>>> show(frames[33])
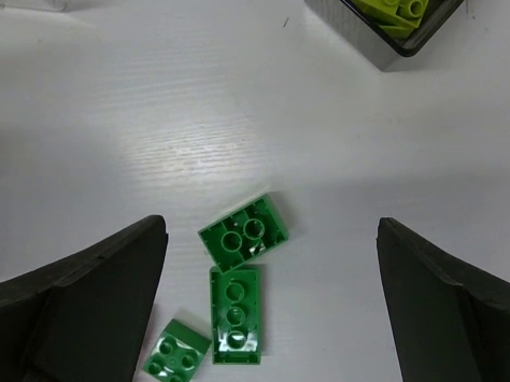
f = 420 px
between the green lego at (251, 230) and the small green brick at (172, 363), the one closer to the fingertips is the green lego.
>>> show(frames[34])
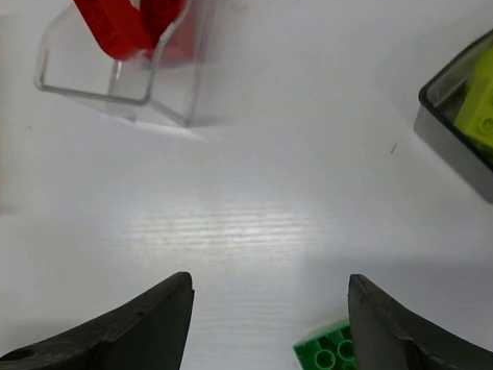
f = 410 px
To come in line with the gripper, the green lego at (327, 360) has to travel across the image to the left.
